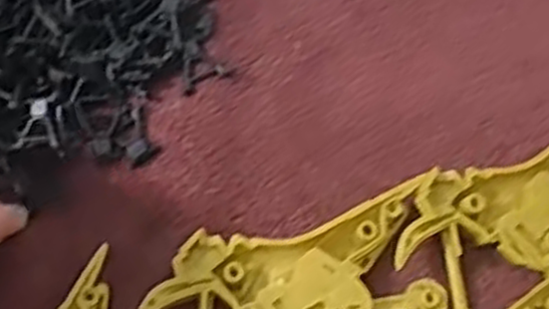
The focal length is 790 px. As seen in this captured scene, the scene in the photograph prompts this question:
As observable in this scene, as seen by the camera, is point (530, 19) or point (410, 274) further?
point (530, 19)

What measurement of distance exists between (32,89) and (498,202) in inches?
6.75

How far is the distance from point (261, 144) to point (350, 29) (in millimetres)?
60

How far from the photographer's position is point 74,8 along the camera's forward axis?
290 millimetres

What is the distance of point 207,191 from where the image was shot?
283mm

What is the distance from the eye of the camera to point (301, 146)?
0.957 ft

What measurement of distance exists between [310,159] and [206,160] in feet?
0.125

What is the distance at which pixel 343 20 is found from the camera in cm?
31.1

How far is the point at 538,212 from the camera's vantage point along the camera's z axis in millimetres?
276

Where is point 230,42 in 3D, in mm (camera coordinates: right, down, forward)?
(-17, -43, 303)

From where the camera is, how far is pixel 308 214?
282mm

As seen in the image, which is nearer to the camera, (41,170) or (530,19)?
(41,170)

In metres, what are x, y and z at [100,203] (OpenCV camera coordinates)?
(-0.062, 0.017, 0.283)

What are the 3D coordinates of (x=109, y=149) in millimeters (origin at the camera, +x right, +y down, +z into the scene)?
(-59, -2, 287)

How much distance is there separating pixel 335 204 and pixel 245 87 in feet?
0.183

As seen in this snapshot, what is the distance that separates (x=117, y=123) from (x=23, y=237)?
52 millimetres

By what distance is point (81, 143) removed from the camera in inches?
11.26

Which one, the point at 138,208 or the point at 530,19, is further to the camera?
the point at 530,19

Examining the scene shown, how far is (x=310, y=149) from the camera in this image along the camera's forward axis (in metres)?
0.291

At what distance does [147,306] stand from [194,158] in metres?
0.057

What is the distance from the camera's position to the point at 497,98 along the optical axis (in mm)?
301
